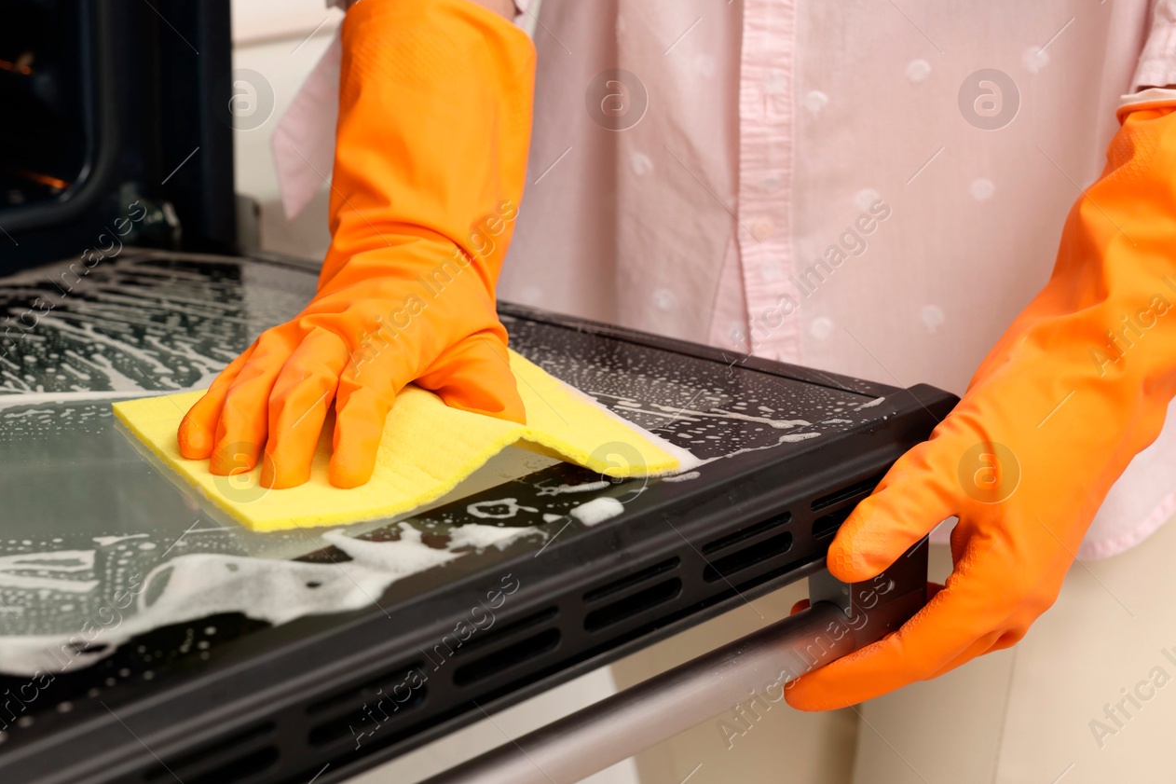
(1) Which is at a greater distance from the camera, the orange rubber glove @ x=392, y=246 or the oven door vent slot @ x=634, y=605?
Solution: The orange rubber glove
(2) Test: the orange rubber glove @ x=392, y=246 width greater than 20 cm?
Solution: Nope
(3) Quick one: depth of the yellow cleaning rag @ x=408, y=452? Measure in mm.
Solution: 823 mm
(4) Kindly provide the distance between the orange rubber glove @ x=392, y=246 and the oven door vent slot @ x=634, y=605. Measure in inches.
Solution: 10.5 in
